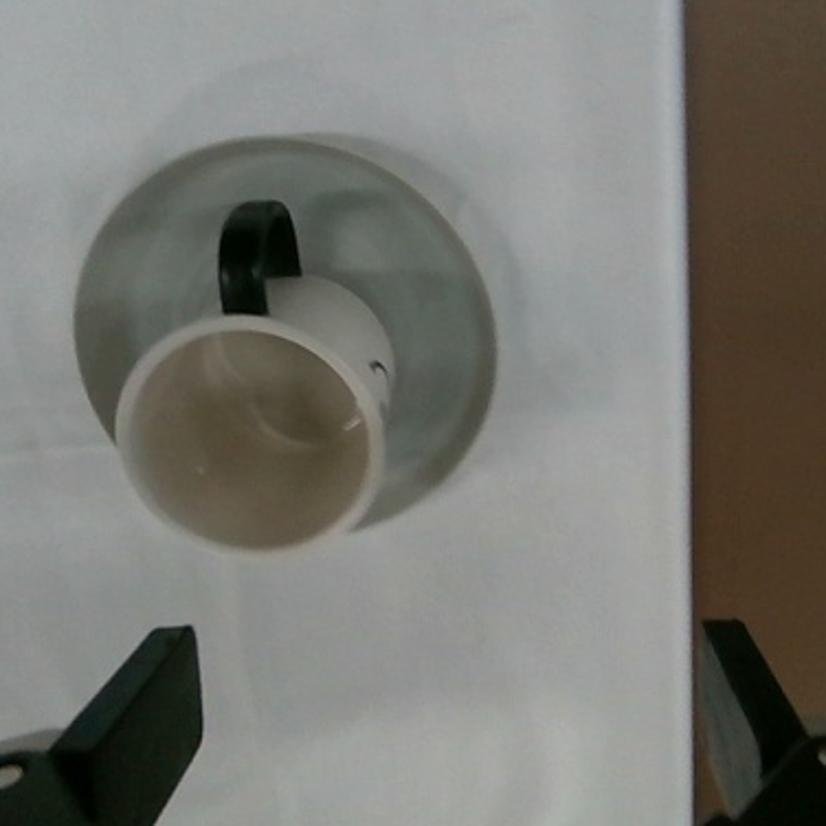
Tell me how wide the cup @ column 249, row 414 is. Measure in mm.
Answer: A gripper closing on the cup @ column 249, row 414 needs an opening of about 89 millimeters.
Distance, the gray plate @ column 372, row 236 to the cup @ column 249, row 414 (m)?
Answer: The gray plate @ column 372, row 236 and the cup @ column 249, row 414 are 0.097 meters apart.
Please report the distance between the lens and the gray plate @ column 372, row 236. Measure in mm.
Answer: Seen from the camera, the gray plate @ column 372, row 236 lies at a depth of 359 millimeters.
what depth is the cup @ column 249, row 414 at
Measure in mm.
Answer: The distance from the camera to the cup @ column 249, row 414 is 375 millimeters.
